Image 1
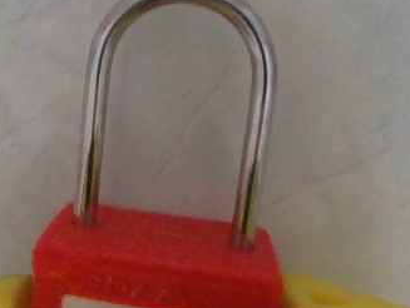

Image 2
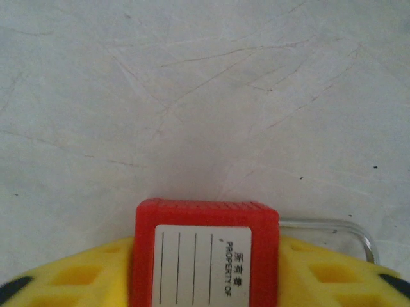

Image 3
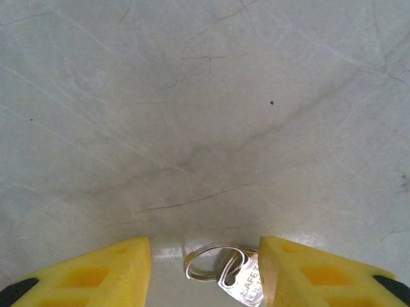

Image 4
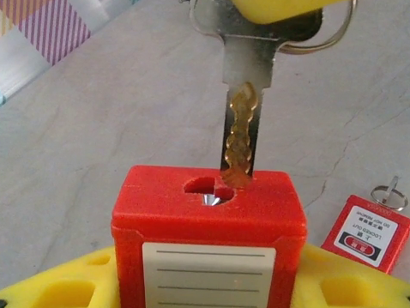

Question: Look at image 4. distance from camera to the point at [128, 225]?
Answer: I'd say 6.4cm.

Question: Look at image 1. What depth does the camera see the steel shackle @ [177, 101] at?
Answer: I'd estimate 8.8cm.

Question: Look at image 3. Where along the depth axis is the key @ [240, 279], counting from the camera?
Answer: About 10.0cm from the camera.

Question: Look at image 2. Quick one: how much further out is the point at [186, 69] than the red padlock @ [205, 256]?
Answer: by 2.6cm

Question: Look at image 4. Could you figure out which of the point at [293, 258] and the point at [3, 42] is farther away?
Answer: That would be the point at [3, 42].

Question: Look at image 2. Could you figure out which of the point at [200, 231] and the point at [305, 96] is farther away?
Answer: The point at [305, 96] is more distant.

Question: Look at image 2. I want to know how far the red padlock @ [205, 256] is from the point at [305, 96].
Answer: Roughly 7.3cm in a straight line.

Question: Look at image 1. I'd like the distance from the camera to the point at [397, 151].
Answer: The depth is 9.0cm.

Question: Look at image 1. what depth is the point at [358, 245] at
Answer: It's 9.5cm away.

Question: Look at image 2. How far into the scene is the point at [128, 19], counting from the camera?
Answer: Looks like 9.8cm.

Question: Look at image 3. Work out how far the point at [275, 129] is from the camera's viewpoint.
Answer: About 8.9cm from the camera.

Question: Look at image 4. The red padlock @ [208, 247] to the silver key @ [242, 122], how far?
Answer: roughly 2.6cm

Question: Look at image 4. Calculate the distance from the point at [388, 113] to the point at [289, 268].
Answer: ~25.1cm

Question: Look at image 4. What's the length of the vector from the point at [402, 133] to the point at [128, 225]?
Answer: I get 25.9cm.

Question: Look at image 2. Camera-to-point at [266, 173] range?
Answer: Depth: 9.9cm.

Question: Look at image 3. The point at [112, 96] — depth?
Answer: That's 7.9cm.

